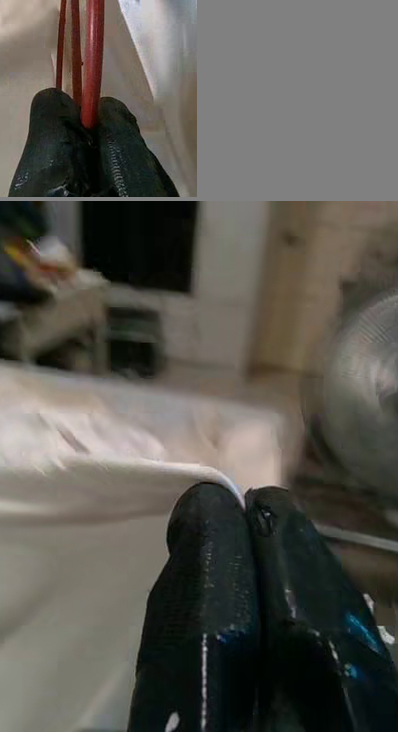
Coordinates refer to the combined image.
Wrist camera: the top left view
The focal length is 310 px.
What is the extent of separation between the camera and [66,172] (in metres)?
0.061

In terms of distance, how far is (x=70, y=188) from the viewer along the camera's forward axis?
2.30 inches

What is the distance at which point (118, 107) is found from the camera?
0.238 ft

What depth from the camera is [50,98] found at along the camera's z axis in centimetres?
7.2

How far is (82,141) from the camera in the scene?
0.233 feet

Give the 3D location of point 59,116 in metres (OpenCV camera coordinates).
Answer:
(-0.009, 0.004, 0.074)

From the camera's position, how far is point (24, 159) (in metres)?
0.065

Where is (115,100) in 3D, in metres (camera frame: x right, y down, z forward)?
(0.004, 0.001, 0.078)

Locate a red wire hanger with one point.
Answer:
(89, 16)

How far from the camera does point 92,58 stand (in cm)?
6.2

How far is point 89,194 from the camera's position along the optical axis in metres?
0.062
